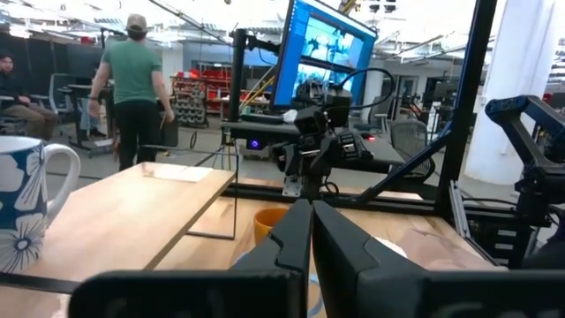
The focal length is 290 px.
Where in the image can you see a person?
(137,88)

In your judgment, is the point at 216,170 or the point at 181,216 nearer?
the point at 181,216

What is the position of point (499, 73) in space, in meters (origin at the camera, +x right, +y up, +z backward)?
(2.498, 1.024, -3.299)

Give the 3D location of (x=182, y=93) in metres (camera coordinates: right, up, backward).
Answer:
(-1.668, 1.110, -4.629)

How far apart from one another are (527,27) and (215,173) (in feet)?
13.383

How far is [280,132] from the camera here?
115.6 cm

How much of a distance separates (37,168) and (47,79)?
4217mm

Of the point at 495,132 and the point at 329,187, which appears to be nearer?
the point at 329,187

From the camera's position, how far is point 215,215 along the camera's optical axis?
67.4 centimetres

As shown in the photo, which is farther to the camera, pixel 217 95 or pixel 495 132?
pixel 217 95

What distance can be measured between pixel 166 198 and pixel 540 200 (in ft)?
3.001

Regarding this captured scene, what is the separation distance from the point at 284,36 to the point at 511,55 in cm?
348.8

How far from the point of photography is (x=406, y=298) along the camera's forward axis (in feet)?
0.129

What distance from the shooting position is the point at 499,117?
844 mm

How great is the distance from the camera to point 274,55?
1.265 metres

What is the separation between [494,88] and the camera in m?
3.340

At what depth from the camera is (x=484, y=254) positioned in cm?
60.0

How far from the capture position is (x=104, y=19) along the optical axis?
14.580 feet
